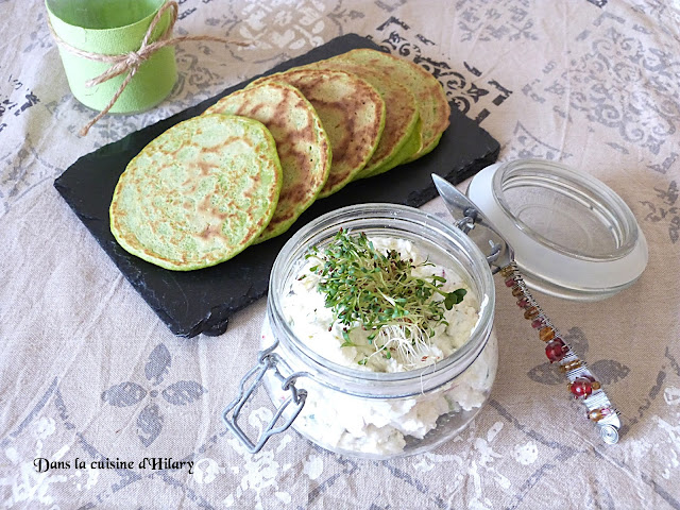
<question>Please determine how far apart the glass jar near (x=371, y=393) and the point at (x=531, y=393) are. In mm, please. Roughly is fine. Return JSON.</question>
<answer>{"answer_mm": 111}</answer>
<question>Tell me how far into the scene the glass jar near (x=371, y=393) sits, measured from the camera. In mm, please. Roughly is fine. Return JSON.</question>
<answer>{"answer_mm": 453}</answer>
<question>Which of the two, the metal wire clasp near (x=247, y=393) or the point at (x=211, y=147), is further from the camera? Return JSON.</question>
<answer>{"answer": "point at (x=211, y=147)"}</answer>
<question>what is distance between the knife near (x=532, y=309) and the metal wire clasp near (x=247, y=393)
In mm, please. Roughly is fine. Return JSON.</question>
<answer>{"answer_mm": 149}</answer>
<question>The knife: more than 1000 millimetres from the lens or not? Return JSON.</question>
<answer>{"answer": false}</answer>
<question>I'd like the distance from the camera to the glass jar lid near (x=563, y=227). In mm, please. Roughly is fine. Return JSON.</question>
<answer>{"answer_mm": 591}</answer>
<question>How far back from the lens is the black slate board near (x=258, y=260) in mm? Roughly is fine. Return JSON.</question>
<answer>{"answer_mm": 573}</answer>
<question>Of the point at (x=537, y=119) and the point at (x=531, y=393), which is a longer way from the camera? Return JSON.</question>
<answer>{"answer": "point at (x=537, y=119)"}</answer>
